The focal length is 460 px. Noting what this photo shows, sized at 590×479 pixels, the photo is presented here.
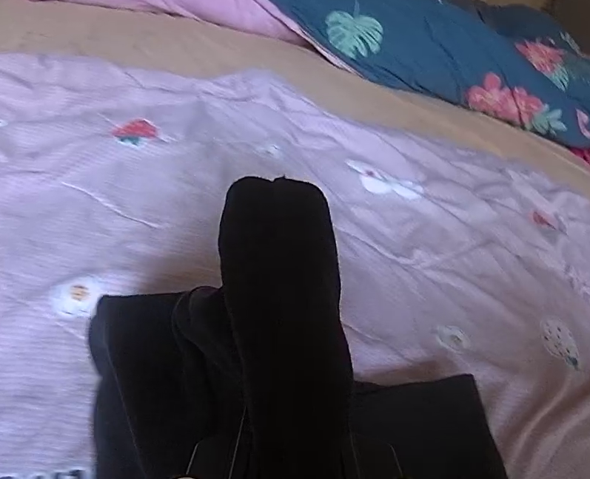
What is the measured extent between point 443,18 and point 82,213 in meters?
0.830

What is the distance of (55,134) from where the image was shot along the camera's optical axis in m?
0.404

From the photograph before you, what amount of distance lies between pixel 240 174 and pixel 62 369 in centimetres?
26.5

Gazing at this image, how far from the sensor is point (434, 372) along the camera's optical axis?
338 millimetres

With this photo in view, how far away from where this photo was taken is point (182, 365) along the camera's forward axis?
0.590 ft

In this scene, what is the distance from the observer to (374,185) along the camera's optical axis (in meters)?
0.507

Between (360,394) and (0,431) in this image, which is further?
(360,394)

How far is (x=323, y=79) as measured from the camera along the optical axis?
2.577 feet

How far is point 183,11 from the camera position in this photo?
88.9cm

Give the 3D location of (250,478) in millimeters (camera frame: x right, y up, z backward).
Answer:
(-9, -47, -81)

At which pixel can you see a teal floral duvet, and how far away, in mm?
(440, 31), 847 mm

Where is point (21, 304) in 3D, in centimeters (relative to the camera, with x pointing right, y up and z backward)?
(-18.6, -4.0, -26.8)

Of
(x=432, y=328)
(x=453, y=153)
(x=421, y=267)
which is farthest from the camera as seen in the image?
(x=453, y=153)

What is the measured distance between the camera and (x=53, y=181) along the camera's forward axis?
360 mm

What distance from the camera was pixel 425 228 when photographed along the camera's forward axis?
0.479 metres

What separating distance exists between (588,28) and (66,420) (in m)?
2.073

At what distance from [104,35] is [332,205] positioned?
21.98 inches

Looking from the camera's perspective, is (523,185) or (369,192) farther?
(523,185)
